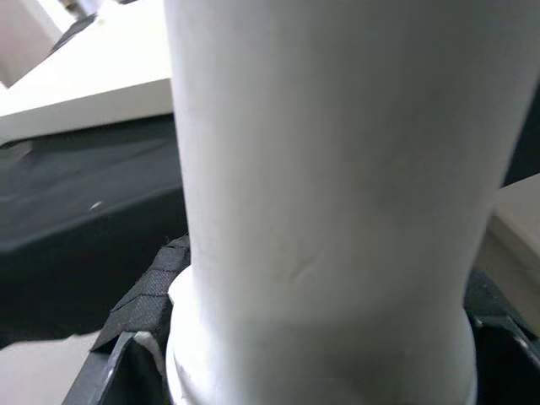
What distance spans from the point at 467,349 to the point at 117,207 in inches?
7.69

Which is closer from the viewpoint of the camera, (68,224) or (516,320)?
(516,320)

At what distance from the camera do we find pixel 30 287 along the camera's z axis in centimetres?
22.2

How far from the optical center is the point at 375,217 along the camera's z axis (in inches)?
2.10

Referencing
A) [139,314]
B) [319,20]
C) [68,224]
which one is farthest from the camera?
[68,224]

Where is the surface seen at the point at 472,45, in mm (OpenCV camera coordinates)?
(26, -20, 44)

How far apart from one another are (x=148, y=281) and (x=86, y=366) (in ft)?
0.062

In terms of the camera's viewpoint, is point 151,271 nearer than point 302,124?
No

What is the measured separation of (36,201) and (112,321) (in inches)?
9.34

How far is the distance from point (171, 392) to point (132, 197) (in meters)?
0.167

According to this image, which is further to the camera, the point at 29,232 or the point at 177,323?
the point at 29,232

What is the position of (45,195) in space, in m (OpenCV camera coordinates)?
(-0.168, -0.005, 0.256)

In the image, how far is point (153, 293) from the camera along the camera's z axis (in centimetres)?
6.9

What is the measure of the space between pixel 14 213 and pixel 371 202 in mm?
282

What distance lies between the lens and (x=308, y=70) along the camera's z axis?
46mm

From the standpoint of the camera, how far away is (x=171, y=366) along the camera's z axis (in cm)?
6.3

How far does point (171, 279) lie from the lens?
0.240ft

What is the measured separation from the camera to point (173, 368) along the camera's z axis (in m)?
0.063

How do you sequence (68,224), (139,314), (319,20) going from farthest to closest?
(68,224) → (139,314) → (319,20)

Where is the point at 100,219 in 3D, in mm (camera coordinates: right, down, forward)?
(-103, 11, 208)

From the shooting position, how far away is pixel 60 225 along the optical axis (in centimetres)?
21.7

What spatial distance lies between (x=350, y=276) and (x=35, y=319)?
25.8 centimetres

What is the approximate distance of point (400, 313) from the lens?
2.39 inches
